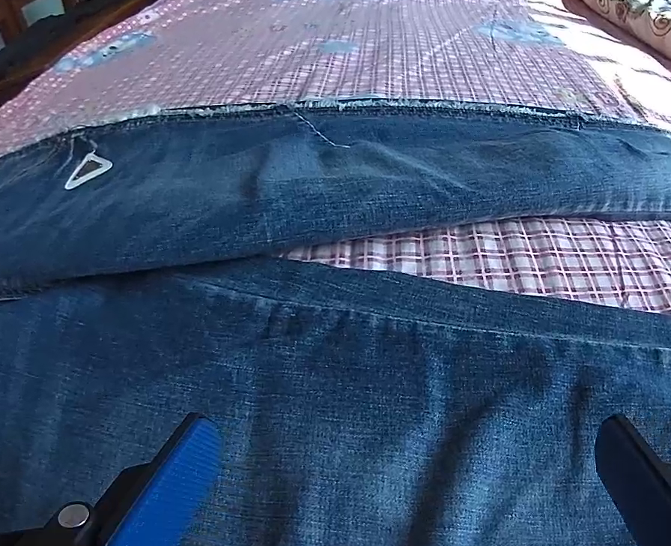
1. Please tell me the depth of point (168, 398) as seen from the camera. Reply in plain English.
In camera coordinates, point (168, 398) has a depth of 18.9 centimetres.
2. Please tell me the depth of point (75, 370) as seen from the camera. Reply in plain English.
In camera coordinates, point (75, 370) has a depth of 19.8 centimetres.
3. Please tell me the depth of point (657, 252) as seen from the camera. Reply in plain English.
In camera coordinates, point (657, 252) has a depth of 24.2 centimetres.
